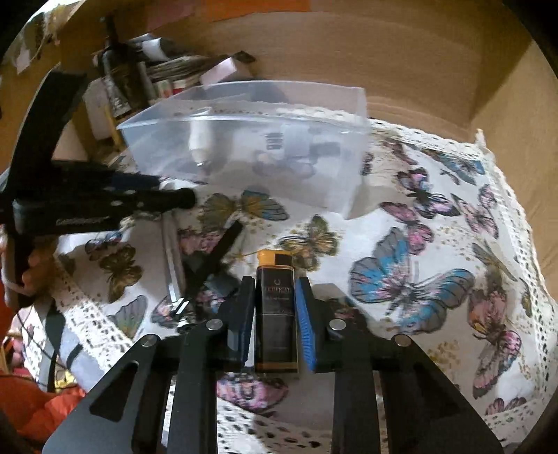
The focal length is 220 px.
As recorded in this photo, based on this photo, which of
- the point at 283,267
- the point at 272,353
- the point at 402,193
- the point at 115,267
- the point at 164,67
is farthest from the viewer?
the point at 164,67

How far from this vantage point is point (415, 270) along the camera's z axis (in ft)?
0.433

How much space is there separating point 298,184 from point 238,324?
11.9cm

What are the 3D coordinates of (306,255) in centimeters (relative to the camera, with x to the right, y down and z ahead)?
(2.3, 1.6, 14.8)

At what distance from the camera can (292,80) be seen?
0.331 m

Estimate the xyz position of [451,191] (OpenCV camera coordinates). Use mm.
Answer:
(205, -47, 183)

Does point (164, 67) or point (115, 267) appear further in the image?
point (164, 67)

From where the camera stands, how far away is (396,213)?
6.57 inches

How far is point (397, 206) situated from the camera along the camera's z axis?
0.173m

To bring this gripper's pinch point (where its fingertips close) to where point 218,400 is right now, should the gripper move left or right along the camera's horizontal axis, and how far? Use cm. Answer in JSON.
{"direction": "left", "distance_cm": 3.0}

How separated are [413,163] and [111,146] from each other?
0.570m

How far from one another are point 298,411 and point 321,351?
0.167ft

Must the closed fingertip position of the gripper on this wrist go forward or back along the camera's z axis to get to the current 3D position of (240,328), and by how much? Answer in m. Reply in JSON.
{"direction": "back", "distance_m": 0.050}

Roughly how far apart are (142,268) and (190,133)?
0.118m

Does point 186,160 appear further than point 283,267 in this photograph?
Yes

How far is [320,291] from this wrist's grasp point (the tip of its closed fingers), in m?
0.028

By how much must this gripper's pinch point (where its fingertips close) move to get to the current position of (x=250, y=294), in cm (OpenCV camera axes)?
(-1.2, -0.6, -2.6)

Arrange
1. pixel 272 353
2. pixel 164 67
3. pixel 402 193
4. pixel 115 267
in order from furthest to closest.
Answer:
pixel 164 67, pixel 402 193, pixel 115 267, pixel 272 353

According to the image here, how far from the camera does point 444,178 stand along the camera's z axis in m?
0.198

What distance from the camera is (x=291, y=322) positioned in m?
0.103

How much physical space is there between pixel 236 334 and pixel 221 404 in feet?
0.176

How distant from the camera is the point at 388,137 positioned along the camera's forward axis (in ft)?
0.860

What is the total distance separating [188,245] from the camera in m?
0.160

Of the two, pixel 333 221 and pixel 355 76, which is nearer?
pixel 333 221

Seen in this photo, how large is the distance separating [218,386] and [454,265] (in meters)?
0.187

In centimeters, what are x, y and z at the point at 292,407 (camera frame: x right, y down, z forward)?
(1.0, 9.0, 8.4)

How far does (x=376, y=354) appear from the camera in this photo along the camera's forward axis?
0.062 metres
